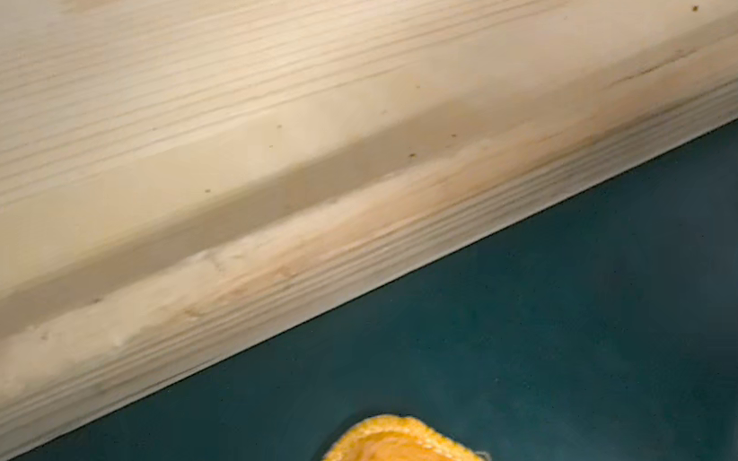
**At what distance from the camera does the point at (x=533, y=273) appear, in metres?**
About 0.229 metres.

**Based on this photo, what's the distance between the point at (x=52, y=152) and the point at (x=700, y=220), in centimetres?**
approx 24.4 centimetres

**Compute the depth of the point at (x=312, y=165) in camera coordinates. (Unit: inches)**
The camera is 9.2 inches from the point at (x=312, y=165).

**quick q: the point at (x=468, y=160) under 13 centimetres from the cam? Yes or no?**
No

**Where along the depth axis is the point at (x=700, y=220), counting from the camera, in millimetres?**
Its depth is about 239 millimetres.

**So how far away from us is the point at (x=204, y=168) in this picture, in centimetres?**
Approximately 23.3 centimetres.

